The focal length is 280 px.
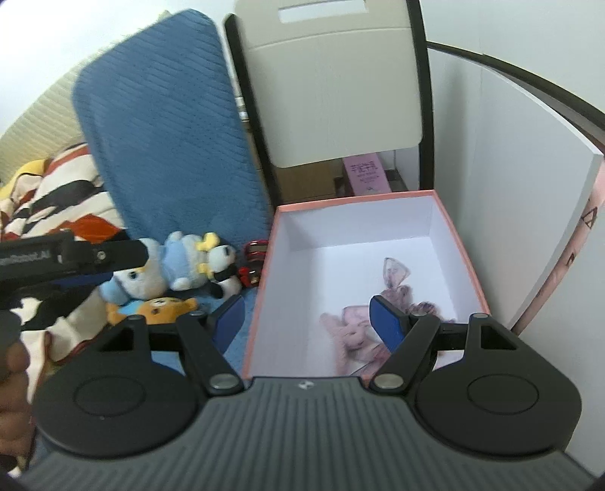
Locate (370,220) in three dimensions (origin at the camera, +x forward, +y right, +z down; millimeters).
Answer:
(532, 117, -61)

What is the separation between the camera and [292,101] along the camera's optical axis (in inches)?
18.11

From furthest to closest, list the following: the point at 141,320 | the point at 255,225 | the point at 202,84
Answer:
1. the point at 255,225
2. the point at 202,84
3. the point at 141,320

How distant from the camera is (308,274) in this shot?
533 millimetres

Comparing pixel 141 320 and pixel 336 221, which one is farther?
pixel 336 221

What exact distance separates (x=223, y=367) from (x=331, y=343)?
38.5cm

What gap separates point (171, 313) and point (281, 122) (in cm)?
39.7

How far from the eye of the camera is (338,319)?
0.456 meters

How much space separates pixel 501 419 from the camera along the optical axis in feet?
0.135

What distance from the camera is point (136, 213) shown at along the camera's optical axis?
48.1 cm

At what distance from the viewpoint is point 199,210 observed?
1.625ft

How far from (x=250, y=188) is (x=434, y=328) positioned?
43.9 centimetres

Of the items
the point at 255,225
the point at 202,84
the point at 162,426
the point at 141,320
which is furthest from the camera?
the point at 255,225

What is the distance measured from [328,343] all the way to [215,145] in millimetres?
375

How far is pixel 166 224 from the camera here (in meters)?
0.502

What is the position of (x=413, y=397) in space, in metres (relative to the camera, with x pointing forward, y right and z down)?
(0.056, 0.024, 0.034)

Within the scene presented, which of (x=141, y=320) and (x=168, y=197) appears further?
(x=168, y=197)

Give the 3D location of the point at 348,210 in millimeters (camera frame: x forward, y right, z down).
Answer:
(520, 73, -78)

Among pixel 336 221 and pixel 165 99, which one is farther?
pixel 336 221

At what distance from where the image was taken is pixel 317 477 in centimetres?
3.5

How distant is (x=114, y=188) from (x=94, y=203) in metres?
0.231

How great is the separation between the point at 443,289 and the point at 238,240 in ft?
1.294

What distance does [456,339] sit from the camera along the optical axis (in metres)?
0.088
